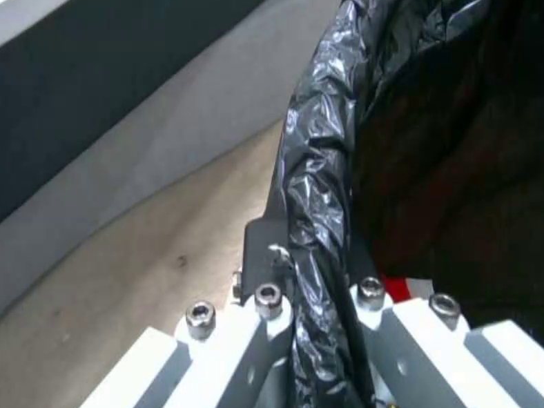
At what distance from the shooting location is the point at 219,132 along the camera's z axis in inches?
21.38

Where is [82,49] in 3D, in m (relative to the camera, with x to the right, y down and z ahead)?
(-0.182, -0.112, 0.311)

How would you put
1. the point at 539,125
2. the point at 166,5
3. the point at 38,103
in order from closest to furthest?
the point at 539,125 → the point at 38,103 → the point at 166,5

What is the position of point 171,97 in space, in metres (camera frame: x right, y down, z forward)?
(-0.142, -0.112, 0.466)

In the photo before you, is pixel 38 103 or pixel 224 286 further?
pixel 224 286

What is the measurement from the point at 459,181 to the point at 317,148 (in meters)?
0.134

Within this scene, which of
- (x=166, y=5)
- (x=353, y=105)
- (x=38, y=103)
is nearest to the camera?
(x=353, y=105)

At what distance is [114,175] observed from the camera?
0.475m

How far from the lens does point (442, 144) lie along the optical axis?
197 millimetres

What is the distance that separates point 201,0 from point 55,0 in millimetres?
183

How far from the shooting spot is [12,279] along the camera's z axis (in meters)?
0.439

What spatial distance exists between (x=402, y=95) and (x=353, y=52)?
50mm

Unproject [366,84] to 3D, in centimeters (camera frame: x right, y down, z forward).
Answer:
(3.6, -3.5, 13.2)

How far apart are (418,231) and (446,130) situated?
0.058 meters

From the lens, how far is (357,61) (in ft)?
0.418

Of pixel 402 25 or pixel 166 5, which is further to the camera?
pixel 166 5

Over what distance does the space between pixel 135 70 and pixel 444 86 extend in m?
0.329

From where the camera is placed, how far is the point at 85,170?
17.38 inches

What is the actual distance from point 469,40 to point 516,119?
0.050m

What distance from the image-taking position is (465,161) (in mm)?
201

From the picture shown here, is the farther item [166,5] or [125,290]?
[125,290]

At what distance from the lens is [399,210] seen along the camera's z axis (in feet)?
0.714

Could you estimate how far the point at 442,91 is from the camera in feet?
0.573
